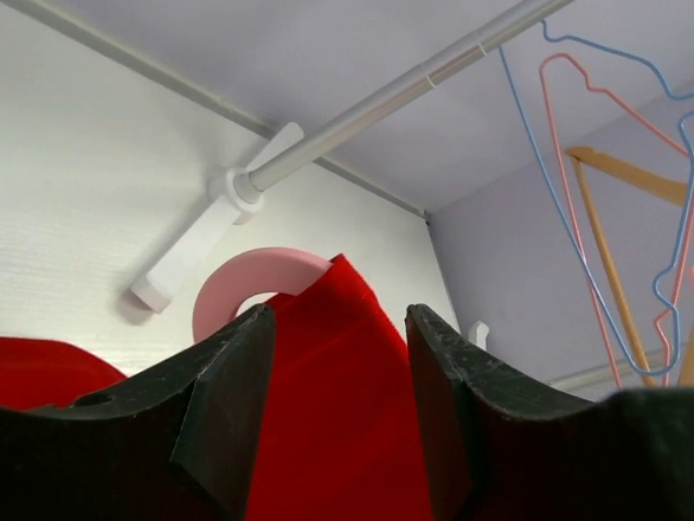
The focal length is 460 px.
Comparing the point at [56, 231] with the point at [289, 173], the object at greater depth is the point at [289, 173].
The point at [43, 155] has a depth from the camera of 373 mm.
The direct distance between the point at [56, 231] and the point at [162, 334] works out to 114 mm.
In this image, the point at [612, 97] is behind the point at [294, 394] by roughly 586 mm.
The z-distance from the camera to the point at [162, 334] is 391 mm.
